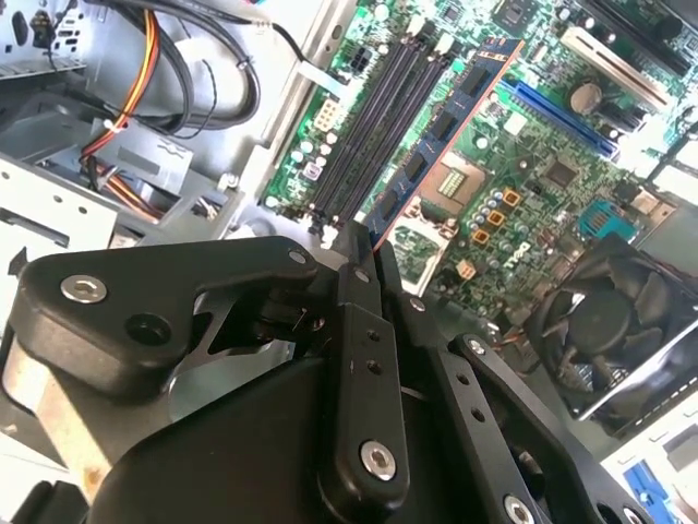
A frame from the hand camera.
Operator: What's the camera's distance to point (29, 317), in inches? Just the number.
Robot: 2.5
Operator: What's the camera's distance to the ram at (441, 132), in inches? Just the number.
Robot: 5.8
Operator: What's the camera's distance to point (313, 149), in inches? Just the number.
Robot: 12.1
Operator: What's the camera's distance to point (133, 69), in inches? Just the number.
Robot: 11.6
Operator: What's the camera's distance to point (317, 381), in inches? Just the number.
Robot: 3.3
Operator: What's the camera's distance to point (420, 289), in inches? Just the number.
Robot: 13.5
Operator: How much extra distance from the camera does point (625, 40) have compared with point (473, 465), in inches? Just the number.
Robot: 8.0
